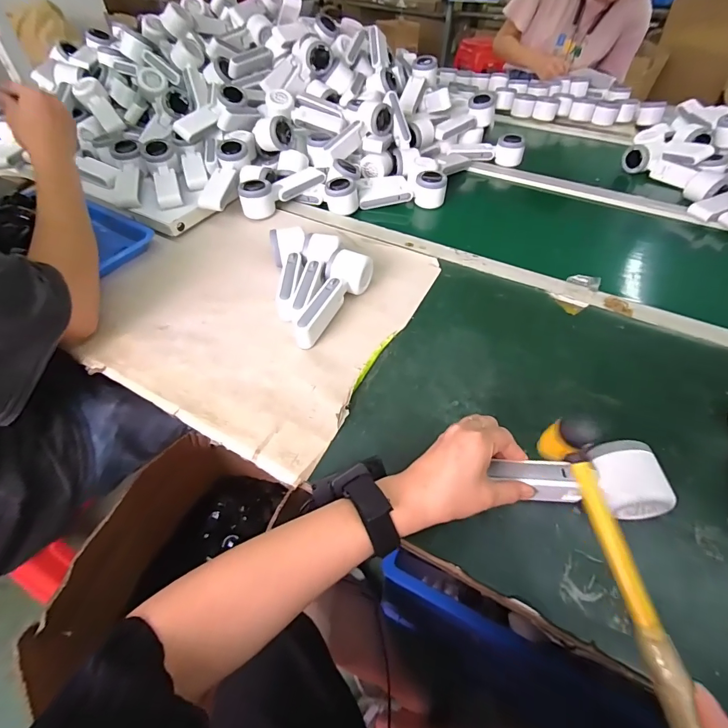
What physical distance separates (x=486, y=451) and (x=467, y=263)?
0.37 meters

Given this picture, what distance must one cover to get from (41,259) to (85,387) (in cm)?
25.5

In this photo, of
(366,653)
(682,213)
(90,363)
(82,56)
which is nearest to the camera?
(90,363)

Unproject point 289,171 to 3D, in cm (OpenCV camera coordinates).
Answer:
(-14.7, -38.4, 73.2)

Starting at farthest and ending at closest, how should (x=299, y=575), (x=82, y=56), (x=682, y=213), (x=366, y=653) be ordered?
(x=82, y=56), (x=682, y=213), (x=366, y=653), (x=299, y=575)

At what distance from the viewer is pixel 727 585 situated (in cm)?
34.7

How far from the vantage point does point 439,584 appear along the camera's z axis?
28.03 inches

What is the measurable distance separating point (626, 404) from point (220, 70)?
3.228ft

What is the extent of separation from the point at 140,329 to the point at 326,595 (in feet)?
1.51

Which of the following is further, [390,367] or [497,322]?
[497,322]

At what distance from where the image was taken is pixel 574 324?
1.757 ft

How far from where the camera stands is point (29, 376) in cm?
43.9

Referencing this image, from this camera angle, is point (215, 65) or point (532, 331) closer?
point (532, 331)

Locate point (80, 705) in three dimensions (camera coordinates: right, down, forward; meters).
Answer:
(-0.151, 0.179, 0.226)

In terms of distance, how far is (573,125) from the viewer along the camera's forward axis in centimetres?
105.8

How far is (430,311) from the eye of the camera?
1.822 ft

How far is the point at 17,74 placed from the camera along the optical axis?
826 millimetres

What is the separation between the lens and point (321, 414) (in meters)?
0.45

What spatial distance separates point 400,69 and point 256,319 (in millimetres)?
753

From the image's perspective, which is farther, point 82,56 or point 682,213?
point 82,56

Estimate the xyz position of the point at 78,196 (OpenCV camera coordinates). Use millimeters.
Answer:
(-394, -233, 512)

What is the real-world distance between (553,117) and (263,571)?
49.27 inches

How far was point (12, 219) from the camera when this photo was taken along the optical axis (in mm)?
657
